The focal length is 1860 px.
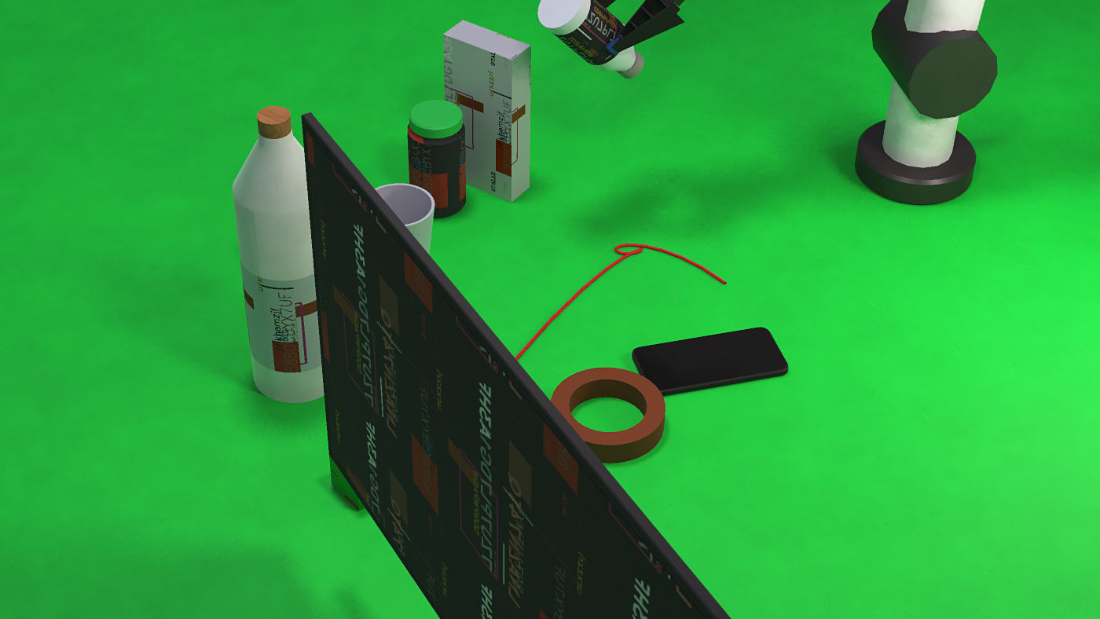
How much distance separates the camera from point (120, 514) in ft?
5.644

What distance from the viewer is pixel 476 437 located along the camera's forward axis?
1258mm

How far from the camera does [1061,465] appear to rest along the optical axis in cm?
179.2

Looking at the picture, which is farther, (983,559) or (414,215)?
(414,215)

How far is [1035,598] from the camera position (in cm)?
166.0

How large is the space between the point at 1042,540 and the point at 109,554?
852mm

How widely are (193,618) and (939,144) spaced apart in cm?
99.4

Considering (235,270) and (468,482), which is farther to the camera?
(235,270)

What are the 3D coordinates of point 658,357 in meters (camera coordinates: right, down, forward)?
(0.110, 0.048, 1.892)

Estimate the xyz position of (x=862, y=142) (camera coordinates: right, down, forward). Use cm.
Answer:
(36.0, -19.3, 214.8)

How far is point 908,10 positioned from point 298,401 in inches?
30.87

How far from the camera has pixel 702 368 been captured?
1.880 meters

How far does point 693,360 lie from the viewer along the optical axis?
1.889 meters

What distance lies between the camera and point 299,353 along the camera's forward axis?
5.913ft

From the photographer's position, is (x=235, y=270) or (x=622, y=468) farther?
(x=235, y=270)

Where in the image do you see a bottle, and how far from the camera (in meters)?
(589, 34), 1.899 meters

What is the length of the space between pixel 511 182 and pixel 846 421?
490 mm

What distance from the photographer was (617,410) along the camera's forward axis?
1.841 metres
